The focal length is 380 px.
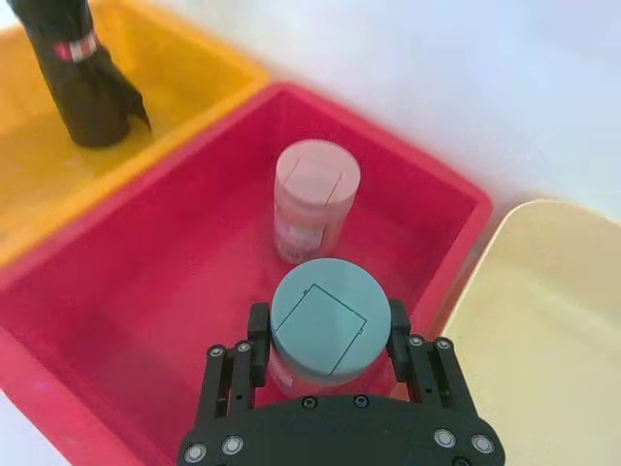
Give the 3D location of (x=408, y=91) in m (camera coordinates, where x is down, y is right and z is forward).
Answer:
(-0.101, 0.068, 0.271)

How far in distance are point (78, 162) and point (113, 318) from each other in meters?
0.141

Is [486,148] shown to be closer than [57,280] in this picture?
No

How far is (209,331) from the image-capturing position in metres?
0.246

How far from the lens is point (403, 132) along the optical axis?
11.62 inches

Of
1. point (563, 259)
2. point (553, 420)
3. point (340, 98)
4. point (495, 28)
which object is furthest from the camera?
point (340, 98)

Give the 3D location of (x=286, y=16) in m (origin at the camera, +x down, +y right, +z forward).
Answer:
(-0.164, -0.019, 0.287)

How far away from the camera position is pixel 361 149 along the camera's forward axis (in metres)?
0.277

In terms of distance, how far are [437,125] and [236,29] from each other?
0.186 meters

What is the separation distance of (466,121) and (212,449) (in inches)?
9.74

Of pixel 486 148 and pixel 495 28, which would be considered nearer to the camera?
pixel 495 28

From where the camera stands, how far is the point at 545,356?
26.6 centimetres

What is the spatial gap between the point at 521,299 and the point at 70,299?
30.5 centimetres

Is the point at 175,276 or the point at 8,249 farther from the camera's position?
the point at 175,276

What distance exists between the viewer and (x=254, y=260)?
276 mm

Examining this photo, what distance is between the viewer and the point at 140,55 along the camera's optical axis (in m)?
0.353

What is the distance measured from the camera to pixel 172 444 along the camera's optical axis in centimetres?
21.2

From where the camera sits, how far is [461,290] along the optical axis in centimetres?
20.2

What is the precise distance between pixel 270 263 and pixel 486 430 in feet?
0.648

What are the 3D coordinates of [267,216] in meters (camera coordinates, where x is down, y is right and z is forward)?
(-0.013, -0.035, 0.297)

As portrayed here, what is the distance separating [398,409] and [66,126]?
32.4 cm

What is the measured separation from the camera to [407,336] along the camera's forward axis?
14.6 centimetres

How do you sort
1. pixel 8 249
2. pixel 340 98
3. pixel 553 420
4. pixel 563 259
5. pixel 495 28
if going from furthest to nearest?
pixel 340 98, pixel 563 259, pixel 553 420, pixel 495 28, pixel 8 249
